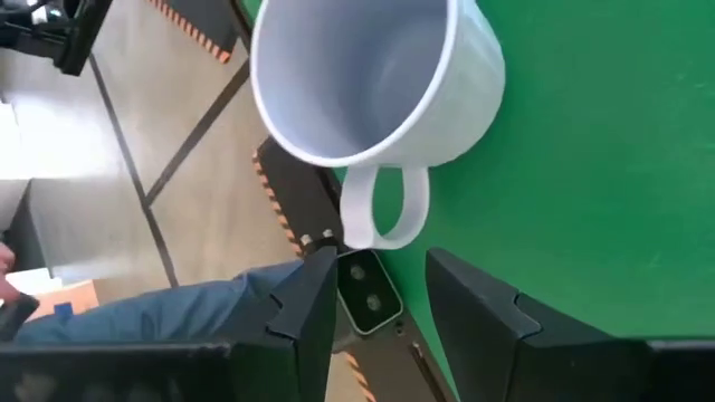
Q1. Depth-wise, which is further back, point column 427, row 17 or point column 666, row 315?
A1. point column 427, row 17

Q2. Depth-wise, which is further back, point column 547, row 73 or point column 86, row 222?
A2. point column 86, row 222

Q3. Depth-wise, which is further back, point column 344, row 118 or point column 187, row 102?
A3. point column 187, row 102

